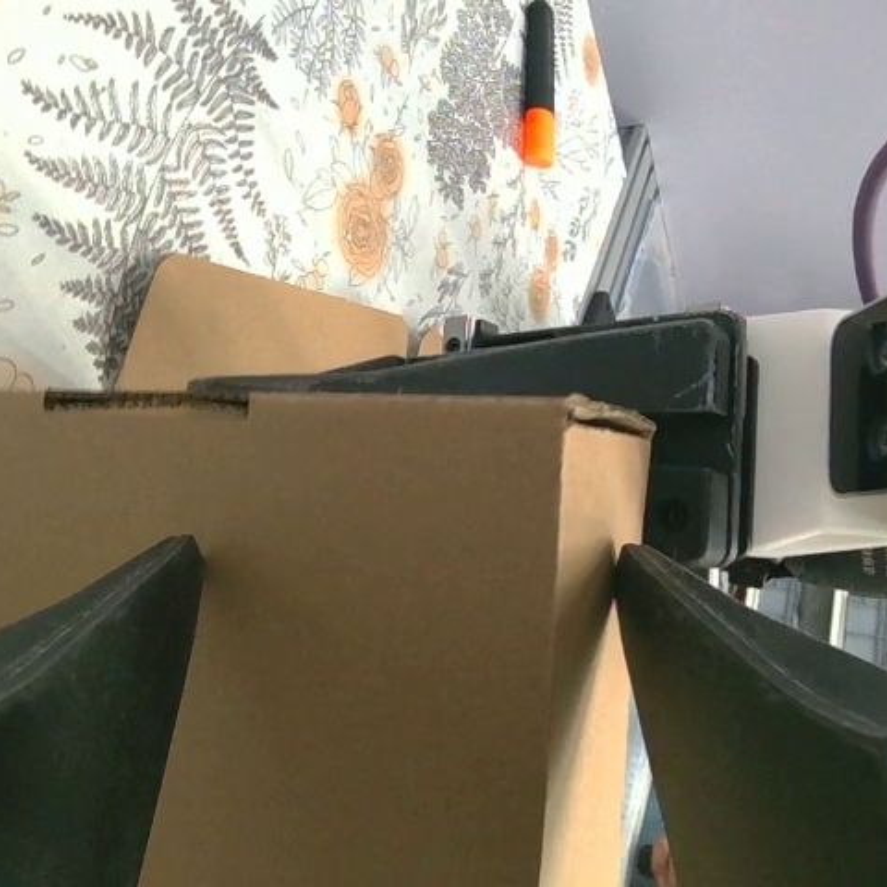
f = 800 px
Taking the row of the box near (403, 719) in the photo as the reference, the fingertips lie above it.
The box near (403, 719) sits 3.4 centimeters from the gripper's fingertips.
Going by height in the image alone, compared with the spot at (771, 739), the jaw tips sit higher.
